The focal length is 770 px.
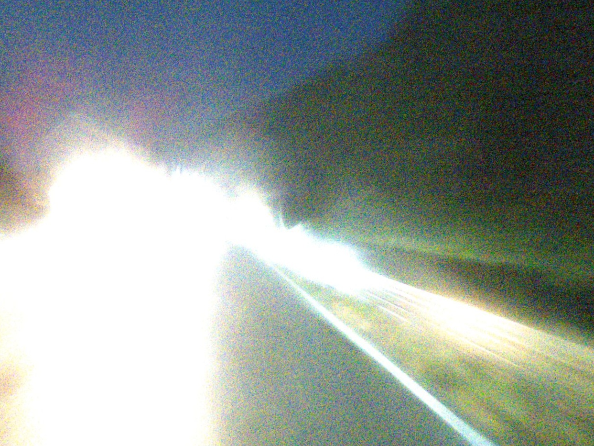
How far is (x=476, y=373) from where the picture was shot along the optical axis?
747 cm

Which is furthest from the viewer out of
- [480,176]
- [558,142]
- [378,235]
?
[378,235]

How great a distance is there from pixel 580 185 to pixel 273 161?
209 ft

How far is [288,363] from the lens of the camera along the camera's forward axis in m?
8.46

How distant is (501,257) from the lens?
13696mm

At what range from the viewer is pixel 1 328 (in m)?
10.6

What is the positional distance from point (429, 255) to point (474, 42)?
608 inches

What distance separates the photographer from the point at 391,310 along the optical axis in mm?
11662

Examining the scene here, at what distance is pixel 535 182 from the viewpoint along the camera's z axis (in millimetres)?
18395

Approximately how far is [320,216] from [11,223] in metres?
23.3

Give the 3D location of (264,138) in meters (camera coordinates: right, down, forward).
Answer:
(-3.25, -8.16, 78.18)

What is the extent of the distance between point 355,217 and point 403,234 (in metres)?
13.0

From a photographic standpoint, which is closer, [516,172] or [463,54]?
[516,172]

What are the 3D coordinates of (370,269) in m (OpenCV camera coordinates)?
(1.92, 1.16, 20.37)

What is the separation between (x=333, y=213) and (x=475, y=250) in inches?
955

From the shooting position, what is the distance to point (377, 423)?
6.11 meters

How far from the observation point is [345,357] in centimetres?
881

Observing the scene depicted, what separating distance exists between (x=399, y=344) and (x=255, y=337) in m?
1.92

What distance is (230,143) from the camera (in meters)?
78.1

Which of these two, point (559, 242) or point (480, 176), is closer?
point (559, 242)

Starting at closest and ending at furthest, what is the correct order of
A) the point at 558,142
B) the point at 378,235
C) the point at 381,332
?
the point at 381,332, the point at 558,142, the point at 378,235

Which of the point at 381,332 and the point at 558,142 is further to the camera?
the point at 558,142

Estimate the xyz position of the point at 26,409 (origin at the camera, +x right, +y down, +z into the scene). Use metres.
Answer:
(-2.18, 1.43, 6.09)
